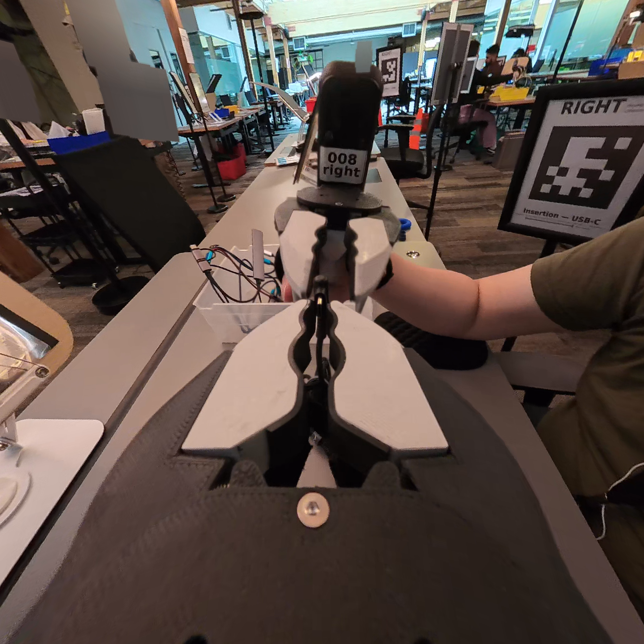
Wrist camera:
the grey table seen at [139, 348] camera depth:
52 centimetres
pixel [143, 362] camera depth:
49 centimetres
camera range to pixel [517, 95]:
331 centimetres
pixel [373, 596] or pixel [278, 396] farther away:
Pixel [278, 396]
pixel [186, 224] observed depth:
113 centimetres
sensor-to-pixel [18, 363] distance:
29 centimetres
